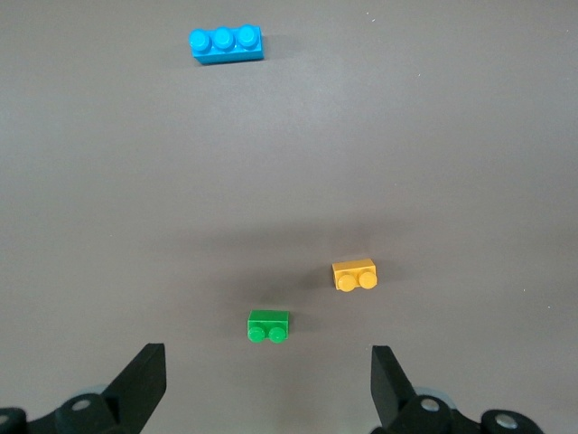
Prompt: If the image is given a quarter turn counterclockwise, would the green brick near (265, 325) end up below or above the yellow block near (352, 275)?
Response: below

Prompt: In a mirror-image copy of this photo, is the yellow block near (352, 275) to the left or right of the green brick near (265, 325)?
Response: left

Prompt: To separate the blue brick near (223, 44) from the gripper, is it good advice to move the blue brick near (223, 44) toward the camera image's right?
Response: no

